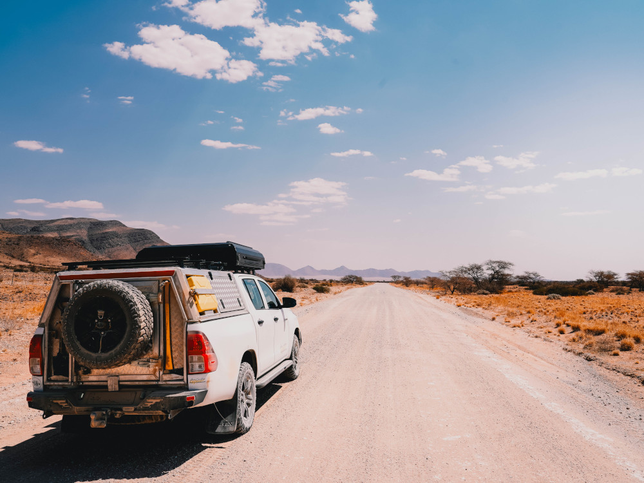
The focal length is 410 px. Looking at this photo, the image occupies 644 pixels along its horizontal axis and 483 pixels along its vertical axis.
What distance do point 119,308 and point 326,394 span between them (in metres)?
3.91

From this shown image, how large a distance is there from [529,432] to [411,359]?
473cm

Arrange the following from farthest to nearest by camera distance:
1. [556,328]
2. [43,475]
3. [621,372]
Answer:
[556,328] > [621,372] > [43,475]

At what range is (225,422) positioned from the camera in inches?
188

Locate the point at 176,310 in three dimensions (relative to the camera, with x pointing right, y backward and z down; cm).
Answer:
(-153, -430, 72)

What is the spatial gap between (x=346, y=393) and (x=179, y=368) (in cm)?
346

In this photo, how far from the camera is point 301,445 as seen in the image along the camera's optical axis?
4734mm

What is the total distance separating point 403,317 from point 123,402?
57.5ft

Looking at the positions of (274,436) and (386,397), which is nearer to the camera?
(274,436)

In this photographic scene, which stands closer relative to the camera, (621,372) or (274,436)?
(274,436)

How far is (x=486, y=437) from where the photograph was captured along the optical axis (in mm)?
5035

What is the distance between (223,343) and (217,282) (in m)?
0.90

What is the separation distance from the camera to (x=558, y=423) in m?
5.68

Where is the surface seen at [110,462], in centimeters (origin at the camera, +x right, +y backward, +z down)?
(-222, -427, 232)

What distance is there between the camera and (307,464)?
4246 millimetres

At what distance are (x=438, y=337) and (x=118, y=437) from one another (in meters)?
11.0

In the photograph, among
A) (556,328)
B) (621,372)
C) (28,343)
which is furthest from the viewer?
(556,328)

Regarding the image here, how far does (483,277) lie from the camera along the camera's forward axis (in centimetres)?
7406

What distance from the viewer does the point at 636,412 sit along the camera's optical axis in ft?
21.8

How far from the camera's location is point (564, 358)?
11.6m

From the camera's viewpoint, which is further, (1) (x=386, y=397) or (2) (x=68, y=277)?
(1) (x=386, y=397)

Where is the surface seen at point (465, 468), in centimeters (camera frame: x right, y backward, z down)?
(148, -418, 233)

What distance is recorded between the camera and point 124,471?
13.4ft
